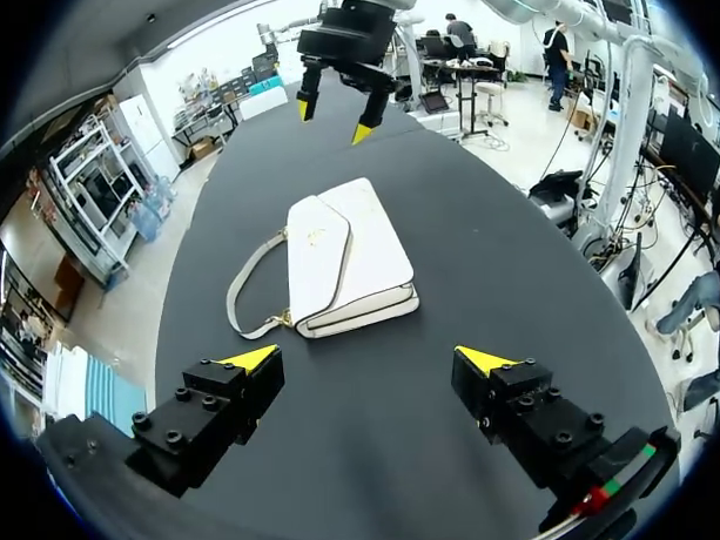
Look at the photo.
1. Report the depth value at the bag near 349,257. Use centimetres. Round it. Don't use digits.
Twenty-six centimetres.
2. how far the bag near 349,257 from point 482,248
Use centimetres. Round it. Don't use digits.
Eighteen centimetres.
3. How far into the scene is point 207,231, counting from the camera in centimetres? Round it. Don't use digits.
Forty-nine centimetres.
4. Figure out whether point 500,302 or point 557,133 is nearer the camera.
Point 500,302.
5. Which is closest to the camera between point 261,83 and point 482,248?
Point 482,248.
